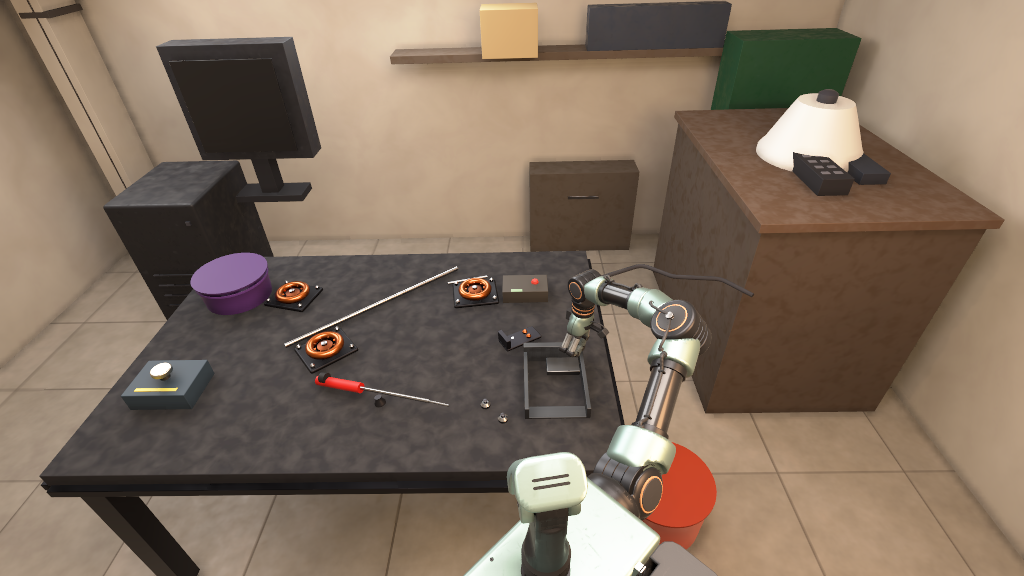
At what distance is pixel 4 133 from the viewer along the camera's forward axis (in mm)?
2685

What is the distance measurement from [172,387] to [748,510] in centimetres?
199.5

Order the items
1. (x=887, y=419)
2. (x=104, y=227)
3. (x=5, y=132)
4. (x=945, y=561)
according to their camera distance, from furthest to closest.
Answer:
1. (x=104, y=227)
2. (x=5, y=132)
3. (x=887, y=419)
4. (x=945, y=561)

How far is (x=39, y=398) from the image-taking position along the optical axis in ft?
8.117

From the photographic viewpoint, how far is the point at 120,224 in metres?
2.265

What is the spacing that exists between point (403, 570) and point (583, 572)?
1.319 metres

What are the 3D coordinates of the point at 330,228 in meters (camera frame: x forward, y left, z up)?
(3.521, 1.244, 0.408)

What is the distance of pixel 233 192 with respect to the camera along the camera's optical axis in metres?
2.525

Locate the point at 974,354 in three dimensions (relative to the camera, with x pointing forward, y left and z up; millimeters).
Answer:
(1948, -1754, -252)

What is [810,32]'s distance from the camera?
2.522m

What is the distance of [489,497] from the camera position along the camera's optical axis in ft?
6.580

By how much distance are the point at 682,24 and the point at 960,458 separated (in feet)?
7.430

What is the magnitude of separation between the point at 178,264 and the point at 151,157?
50.90 inches

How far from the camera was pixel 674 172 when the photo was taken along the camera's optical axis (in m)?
2.694

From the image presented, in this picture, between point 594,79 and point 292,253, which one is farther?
point 292,253

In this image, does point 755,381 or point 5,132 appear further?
point 5,132

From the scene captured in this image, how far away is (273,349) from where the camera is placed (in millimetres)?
1659

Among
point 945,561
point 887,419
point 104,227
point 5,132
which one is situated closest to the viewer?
point 945,561

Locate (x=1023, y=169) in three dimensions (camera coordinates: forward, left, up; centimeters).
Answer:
(174.6, -173.9, 40.3)

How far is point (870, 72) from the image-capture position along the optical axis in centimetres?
249.5

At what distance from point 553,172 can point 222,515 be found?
7.697 ft

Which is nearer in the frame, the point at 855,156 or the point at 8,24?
the point at 855,156

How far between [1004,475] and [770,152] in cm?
143.0
